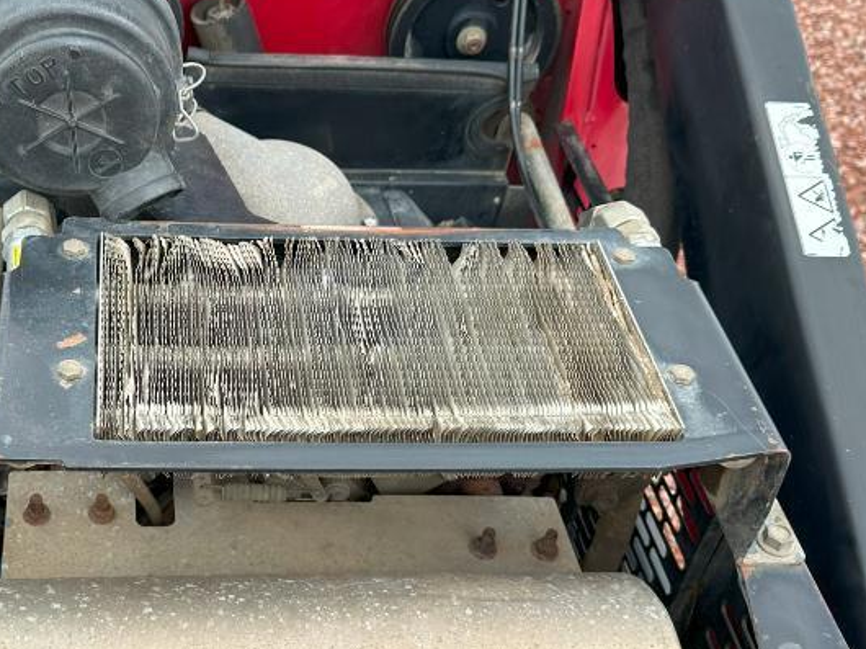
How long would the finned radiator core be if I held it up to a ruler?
10.9 inches.
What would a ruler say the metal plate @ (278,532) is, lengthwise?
12.2 inches.
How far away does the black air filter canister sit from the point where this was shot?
39.5 inches.
